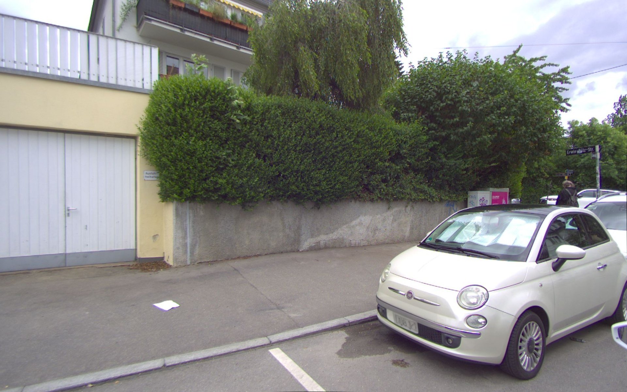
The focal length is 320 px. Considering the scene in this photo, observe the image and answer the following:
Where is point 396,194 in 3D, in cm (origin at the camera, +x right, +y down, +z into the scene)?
(214, -11, 855)

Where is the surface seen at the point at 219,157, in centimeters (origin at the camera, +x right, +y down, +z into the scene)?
(-187, -75, 626)

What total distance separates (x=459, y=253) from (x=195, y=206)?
189 inches

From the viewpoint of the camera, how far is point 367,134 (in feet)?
25.9

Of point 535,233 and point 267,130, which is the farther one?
point 267,130

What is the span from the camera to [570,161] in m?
23.4

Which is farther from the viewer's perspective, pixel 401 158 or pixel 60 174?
pixel 401 158

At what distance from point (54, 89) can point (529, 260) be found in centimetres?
763

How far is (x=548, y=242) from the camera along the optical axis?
389 centimetres

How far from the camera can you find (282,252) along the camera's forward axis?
7149 mm

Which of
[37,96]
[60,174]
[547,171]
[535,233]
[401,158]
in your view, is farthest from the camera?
[547,171]

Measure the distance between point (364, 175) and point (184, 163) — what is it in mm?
4319

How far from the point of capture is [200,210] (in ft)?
20.7

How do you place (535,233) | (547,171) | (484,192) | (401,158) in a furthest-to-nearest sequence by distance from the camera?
(547,171), (484,192), (401,158), (535,233)

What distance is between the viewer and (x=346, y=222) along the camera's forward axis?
8015 mm

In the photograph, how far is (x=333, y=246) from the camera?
7.77 meters

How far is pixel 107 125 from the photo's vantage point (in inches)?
241

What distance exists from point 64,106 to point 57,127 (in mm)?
419

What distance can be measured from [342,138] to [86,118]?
510 cm

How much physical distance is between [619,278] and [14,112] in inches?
363

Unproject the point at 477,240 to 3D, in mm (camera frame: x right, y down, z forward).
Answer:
(1830, 463, 3640)

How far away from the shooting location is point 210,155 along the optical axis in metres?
6.19

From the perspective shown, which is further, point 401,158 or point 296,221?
point 401,158
